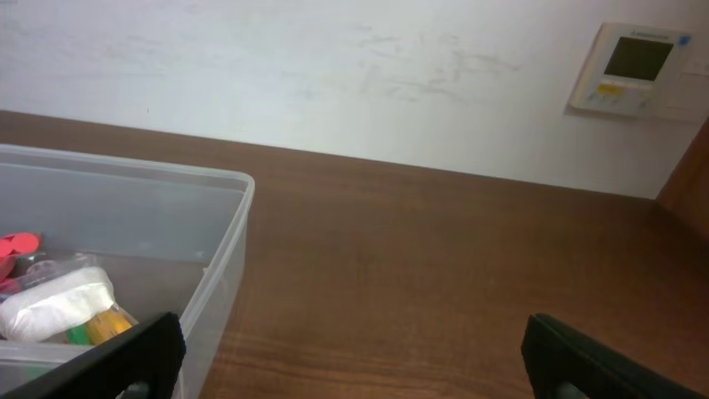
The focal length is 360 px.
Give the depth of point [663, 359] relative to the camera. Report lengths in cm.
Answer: Approximately 32.7cm.
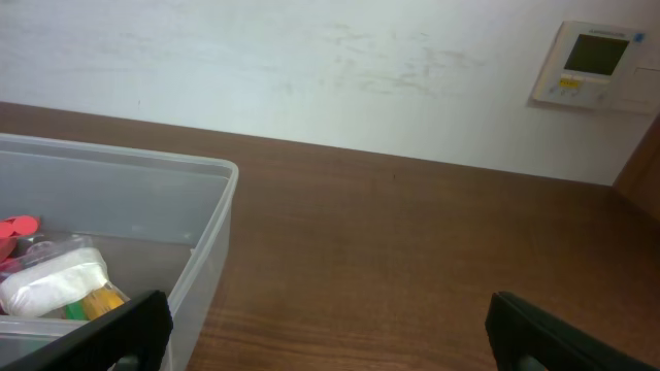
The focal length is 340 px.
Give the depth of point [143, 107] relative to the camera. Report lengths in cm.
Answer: Approximately 60.4cm.
